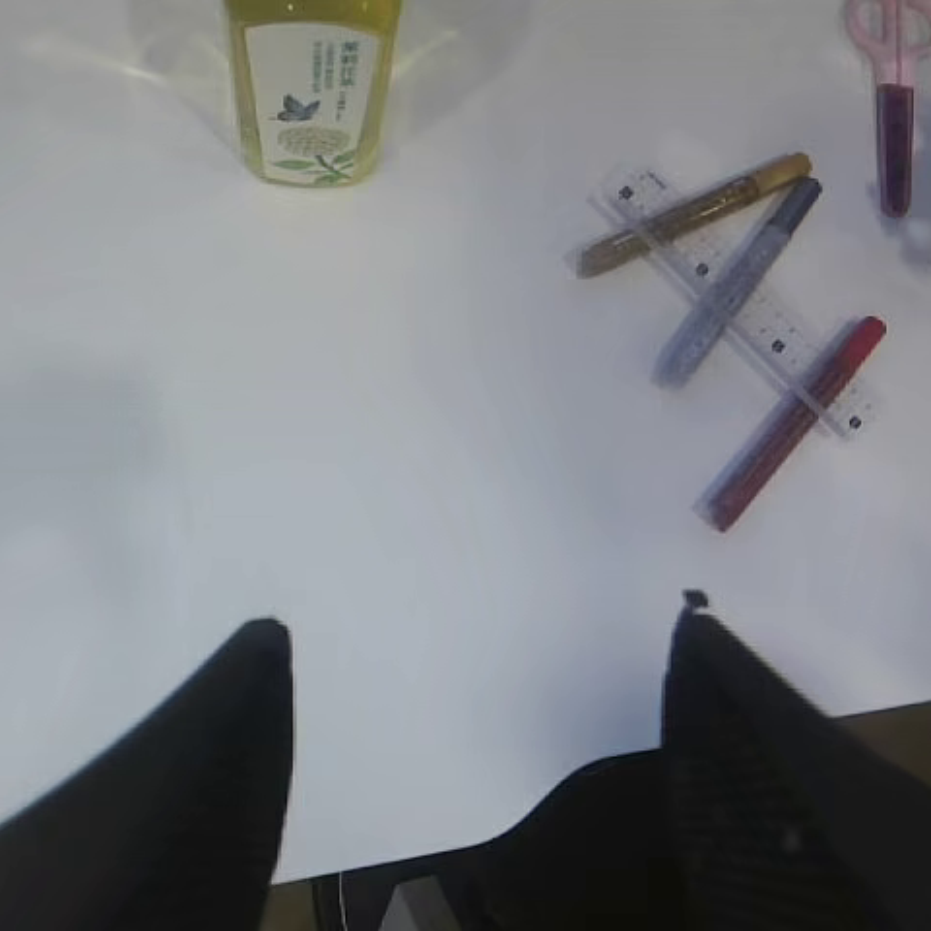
Gripper-to-bottle located at 315,88 alignment offset, please. Give it in cm.
Left 5.6 centimeters, up 6.5 centimeters.
fingers to the ruler located at 782,346 how far
Give it in cm.
36.5 centimeters.
Could you estimate how far the bottle located at 315,88 is from the camera, in cm?
33.9 centimeters.
